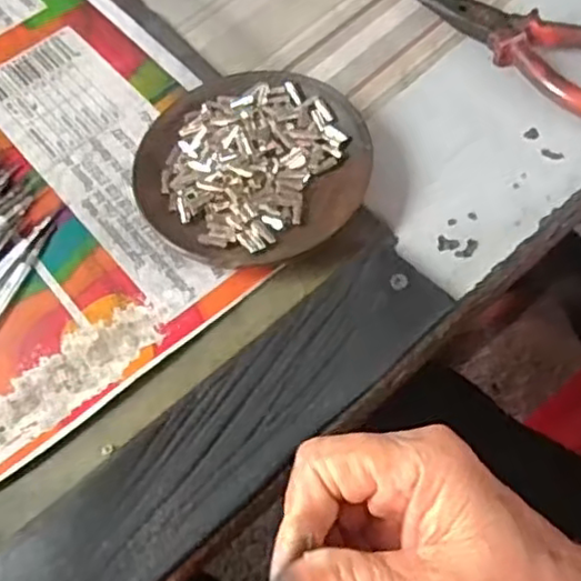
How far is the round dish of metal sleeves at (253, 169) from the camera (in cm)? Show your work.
Edges: (132, 169), (372, 169)
Real span ≈ 12.1 cm
Apparent span = 372 - 132 = 240 px
Focal length ≈ 720 px
Depth = focal length × real span / apparent span = 720 × 12.1 / 240 = 36.3 cm
